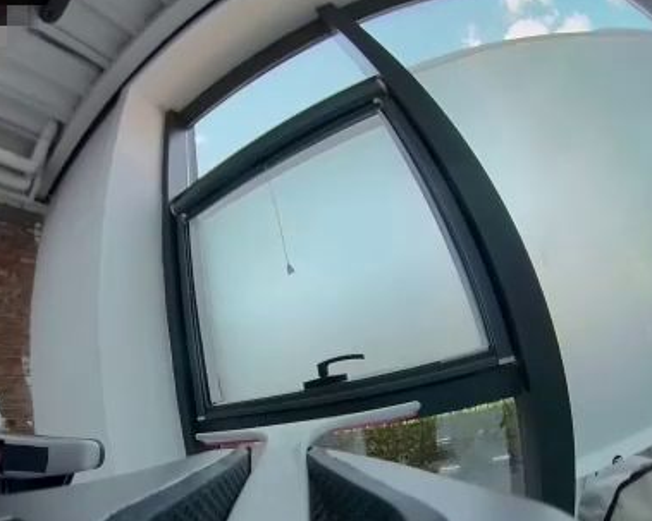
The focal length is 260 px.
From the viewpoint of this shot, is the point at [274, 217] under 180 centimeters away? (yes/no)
Yes.

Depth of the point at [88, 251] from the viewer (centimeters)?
About 67.6 centimeters.

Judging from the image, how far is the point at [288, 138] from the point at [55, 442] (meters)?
About 0.919 meters.

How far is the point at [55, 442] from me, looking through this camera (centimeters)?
About 9.2 centimeters.

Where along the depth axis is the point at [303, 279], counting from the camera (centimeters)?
About 75.2 centimeters.

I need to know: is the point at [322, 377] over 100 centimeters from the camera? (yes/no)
No.

